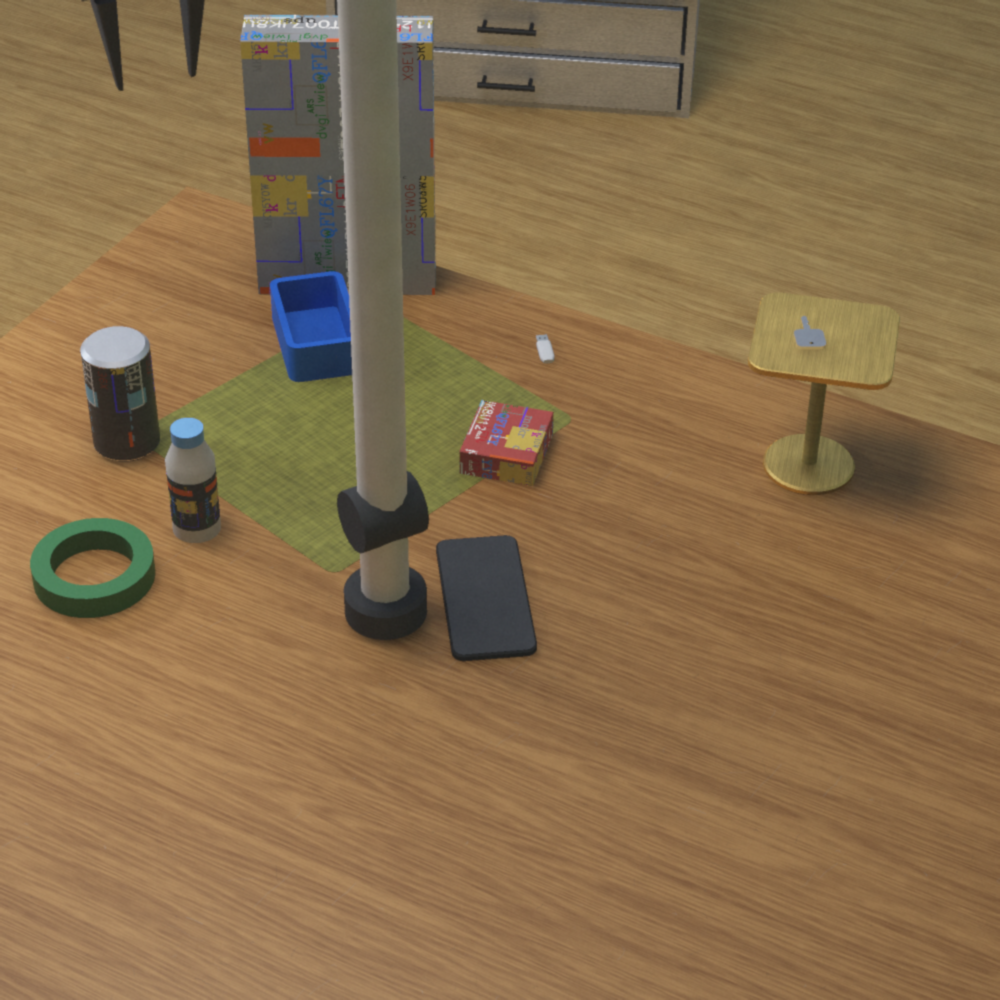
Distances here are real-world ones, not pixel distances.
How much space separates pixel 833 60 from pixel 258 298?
2.012m

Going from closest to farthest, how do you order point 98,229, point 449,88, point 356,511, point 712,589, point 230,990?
point 230,990 < point 356,511 < point 712,589 < point 98,229 < point 449,88

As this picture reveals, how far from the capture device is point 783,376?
2056 mm

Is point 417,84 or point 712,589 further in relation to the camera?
point 417,84

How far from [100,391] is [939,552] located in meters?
0.813

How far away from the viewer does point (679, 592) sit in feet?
6.746

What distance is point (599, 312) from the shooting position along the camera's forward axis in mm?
3497

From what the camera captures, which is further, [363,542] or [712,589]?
[712,589]

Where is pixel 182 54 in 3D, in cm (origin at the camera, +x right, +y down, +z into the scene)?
(-58.6, -82.3, 411.2)

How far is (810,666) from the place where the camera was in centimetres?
198.3

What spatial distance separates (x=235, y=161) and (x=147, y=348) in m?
1.752

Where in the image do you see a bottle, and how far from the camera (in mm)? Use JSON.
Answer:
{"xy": [192, 483], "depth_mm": 2055}

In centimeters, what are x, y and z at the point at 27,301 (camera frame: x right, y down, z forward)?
(-74.4, -31.2, 350.4)

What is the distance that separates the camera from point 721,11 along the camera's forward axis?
4260 mm

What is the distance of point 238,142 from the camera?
12.717 feet

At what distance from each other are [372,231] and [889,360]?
57.4 cm

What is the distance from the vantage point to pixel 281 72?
224.0cm

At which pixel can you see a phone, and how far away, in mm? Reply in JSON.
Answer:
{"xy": [485, 598], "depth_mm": 2035}

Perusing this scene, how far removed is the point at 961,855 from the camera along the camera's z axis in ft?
5.960
